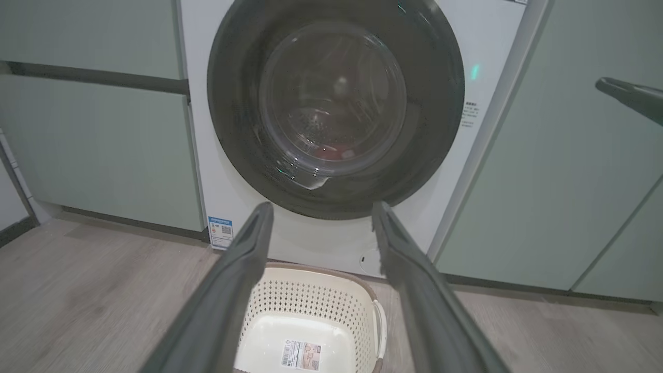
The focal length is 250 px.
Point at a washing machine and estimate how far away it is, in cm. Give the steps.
Location: (342, 86)
Endpoints: (193, 137), (474, 137)
Apparent size = 474 − 193 = 281 px
True size ≈ 60.4 cm
Depth = focal length × true size / apparent size = 250 × 60.4 / 281 = 53.7 cm
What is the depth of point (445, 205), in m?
0.58
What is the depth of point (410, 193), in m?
0.54
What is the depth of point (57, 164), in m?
0.66
